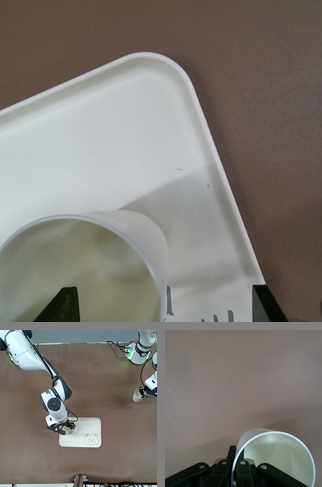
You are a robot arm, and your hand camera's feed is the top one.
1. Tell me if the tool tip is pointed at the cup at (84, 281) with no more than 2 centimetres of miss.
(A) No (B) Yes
A
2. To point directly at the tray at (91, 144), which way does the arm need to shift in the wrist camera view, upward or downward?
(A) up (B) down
A
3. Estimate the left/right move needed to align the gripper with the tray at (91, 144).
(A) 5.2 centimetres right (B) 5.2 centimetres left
B
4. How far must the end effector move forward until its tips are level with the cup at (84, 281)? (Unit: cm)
2.4 centimetres
